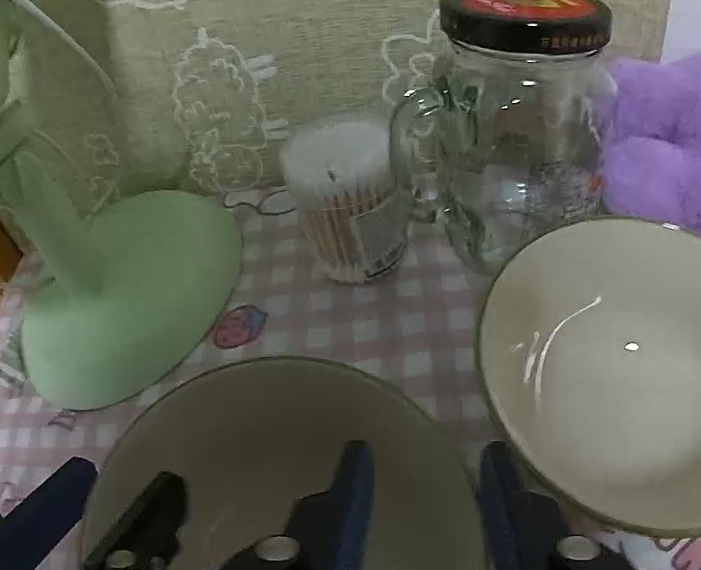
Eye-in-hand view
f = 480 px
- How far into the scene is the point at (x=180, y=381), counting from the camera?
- Estimated at 0.245 m.
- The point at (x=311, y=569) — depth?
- Depth: 0.072 m.
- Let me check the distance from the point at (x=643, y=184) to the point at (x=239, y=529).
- Approximately 0.252 m.
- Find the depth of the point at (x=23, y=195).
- Roughly 0.214 m.
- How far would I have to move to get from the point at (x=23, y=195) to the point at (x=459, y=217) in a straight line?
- roughly 0.232 m
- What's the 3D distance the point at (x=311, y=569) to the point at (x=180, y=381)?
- About 0.192 m apart.
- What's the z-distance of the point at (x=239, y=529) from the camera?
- Estimated at 0.153 m.
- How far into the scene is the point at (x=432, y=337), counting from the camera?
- I'd estimate 0.234 m.
